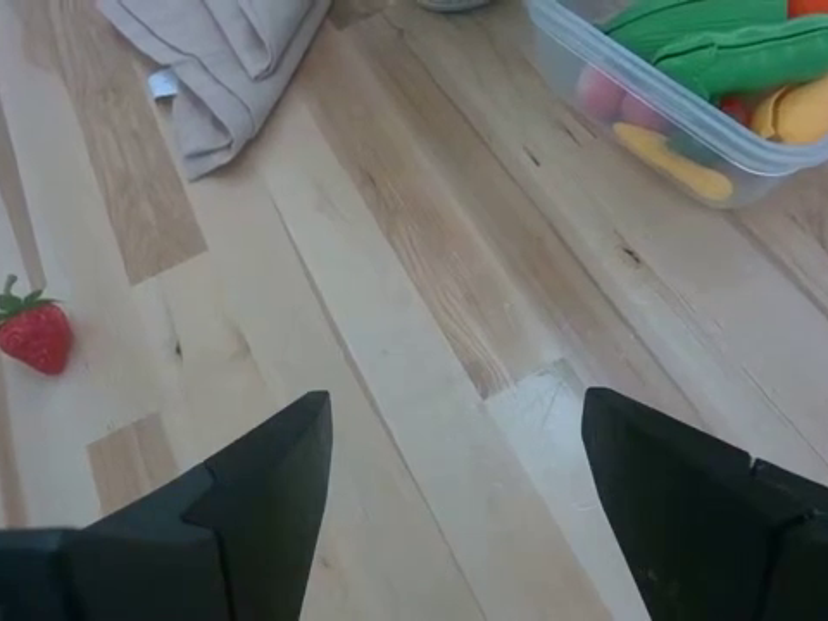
In the pointing direction, the distance still to close between the jaws and the green pod at pixel (x=754, y=59) is 190 millimetres.
Taken left-right from the claw, the small red toy strawberry at pixel (x=30, y=326) is located 194 millimetres to the left.
In the wrist camera frame, the gripper points at the green pod at pixel (x=754, y=59) by going up.
The range from the camera to the small red toy strawberry at pixel (x=30, y=326) is 270 millimetres.
Taken left-right from the claw, the green pod at pixel (x=754, y=59) is located 153 millimetres to the right.
